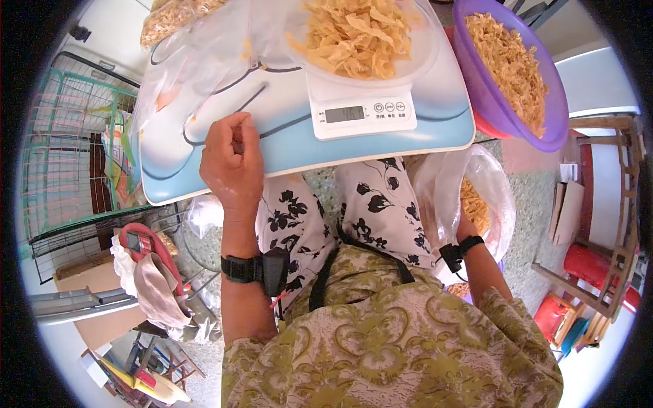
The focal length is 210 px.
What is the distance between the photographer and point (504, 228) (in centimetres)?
38.9

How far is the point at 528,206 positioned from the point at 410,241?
1068 millimetres

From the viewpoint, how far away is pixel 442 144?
0.888ft

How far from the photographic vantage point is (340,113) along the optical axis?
0.797ft

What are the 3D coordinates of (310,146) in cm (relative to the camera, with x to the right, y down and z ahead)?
(-3.1, -7.4, 26.3)

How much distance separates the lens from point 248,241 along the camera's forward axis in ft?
0.826

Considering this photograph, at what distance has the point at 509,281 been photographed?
882mm

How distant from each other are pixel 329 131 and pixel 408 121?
104mm

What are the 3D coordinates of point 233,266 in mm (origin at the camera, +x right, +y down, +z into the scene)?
(-134, 83, 247)

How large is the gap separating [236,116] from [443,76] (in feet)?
0.994

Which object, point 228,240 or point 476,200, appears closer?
point 228,240

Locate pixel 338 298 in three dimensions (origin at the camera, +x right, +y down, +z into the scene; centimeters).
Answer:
(0.5, 13.9, 28.7)

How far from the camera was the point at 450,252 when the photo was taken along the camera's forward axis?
1.345 feet

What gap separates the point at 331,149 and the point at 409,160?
0.483 meters

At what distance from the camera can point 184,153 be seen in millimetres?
260

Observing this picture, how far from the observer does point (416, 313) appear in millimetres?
206

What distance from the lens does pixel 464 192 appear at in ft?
1.810

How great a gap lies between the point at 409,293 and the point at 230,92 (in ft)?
1.217

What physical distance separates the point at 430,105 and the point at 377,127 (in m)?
0.095
